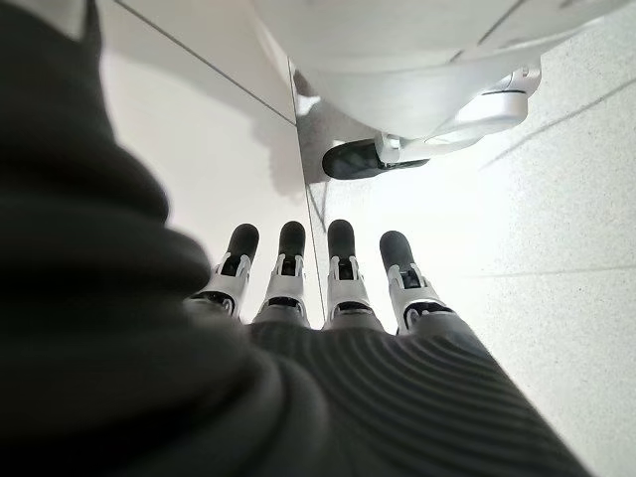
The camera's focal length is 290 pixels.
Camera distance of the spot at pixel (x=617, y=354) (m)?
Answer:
About 0.458 m.
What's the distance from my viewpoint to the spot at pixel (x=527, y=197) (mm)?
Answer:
About 472 mm.
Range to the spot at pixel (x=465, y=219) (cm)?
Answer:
About 50.0 cm.
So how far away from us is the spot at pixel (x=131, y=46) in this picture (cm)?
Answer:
About 17.4 cm.
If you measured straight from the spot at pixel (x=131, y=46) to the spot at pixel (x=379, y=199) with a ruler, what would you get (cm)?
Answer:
About 43.9 cm.
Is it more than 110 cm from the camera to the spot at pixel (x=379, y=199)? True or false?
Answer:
False.
